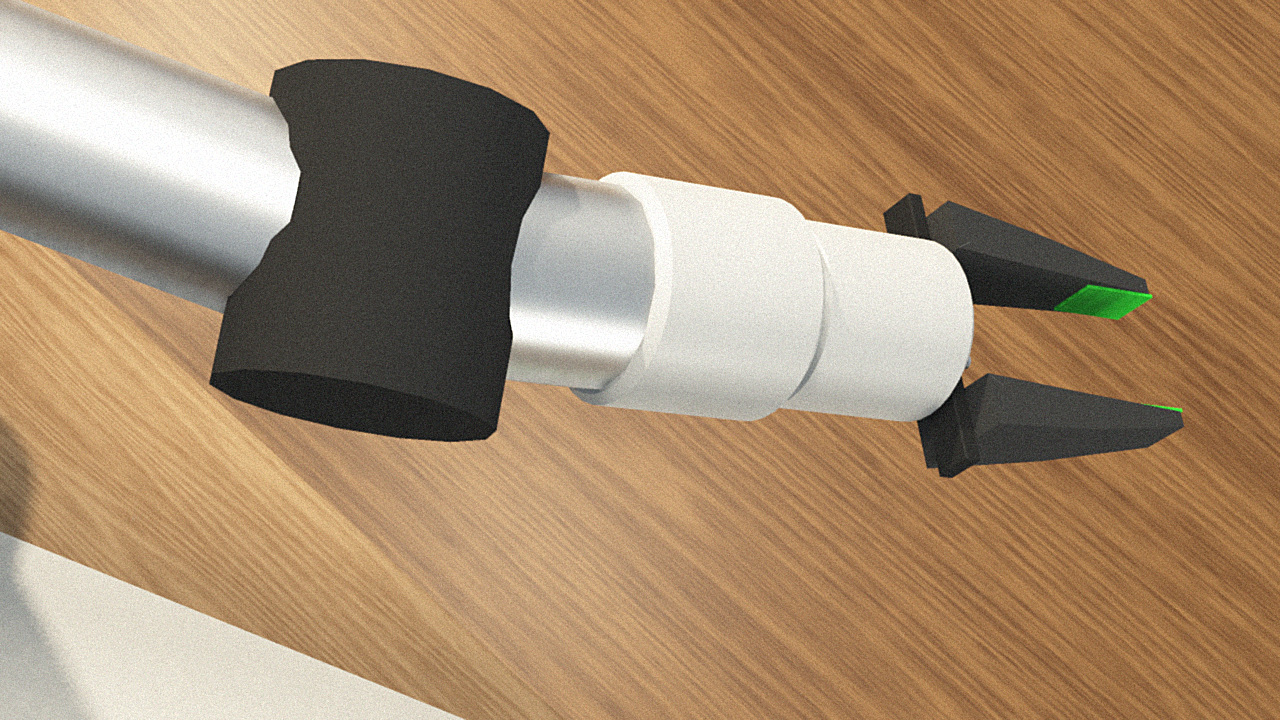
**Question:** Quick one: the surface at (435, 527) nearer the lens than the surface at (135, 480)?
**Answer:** No

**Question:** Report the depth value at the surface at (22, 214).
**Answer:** 60.6 cm

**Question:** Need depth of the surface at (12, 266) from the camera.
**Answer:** 104.6 cm

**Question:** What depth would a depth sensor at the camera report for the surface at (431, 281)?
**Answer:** 59.6 cm

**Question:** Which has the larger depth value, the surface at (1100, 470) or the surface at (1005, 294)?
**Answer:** The surface at (1100, 470)

